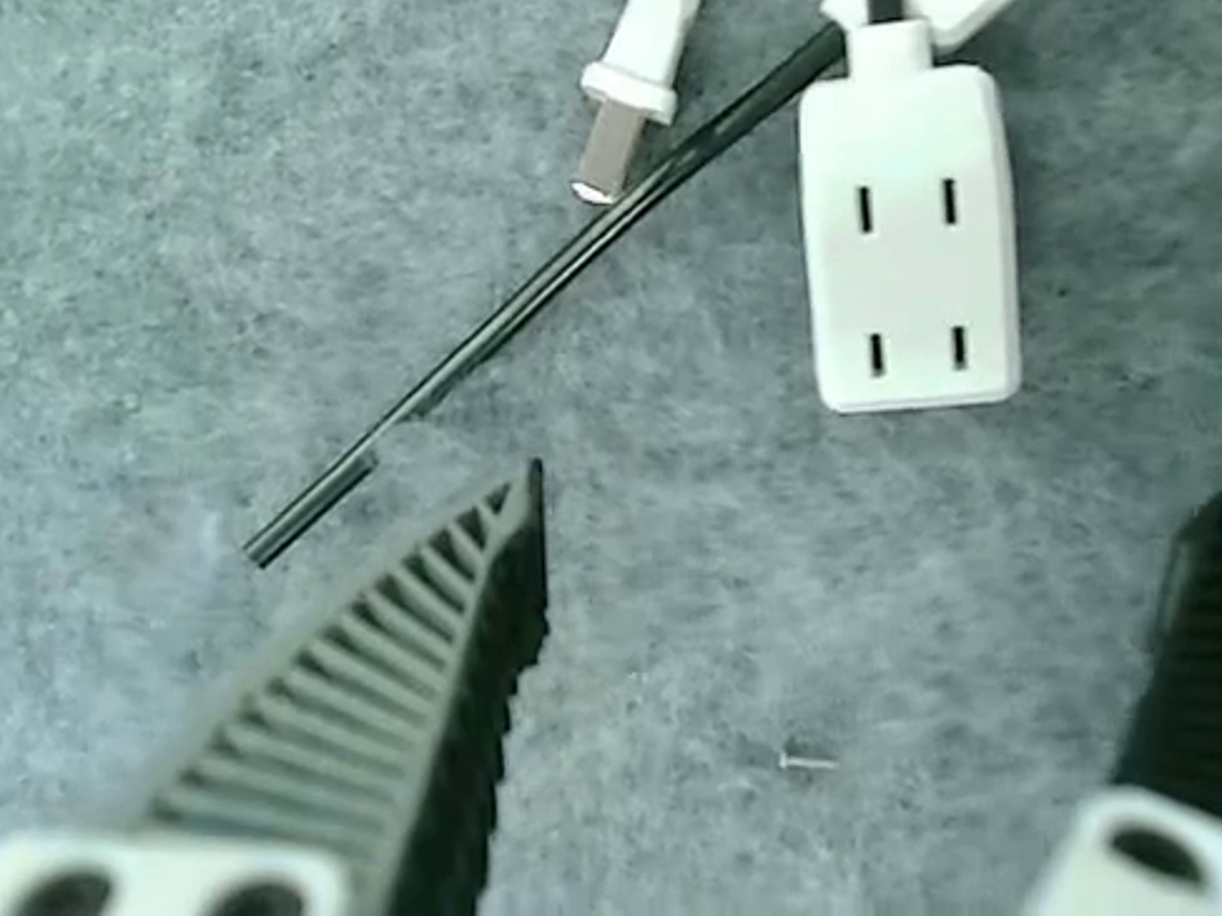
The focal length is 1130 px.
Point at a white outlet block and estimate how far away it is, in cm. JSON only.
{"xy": [907, 239], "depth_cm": 16.2}
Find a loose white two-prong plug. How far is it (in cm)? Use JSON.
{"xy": [636, 61], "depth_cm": 17.5}
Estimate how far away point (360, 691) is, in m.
0.092
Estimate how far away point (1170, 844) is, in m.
0.072
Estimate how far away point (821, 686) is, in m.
0.190
